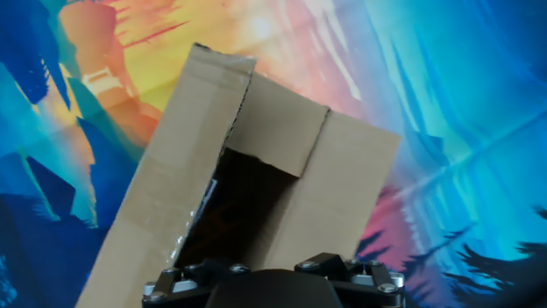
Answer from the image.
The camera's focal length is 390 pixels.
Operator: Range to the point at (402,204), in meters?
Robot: 0.46
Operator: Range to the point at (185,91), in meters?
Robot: 0.26
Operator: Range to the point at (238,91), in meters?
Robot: 0.25
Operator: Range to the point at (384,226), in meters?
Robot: 0.46
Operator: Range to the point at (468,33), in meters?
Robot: 0.47
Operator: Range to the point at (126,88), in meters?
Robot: 0.40
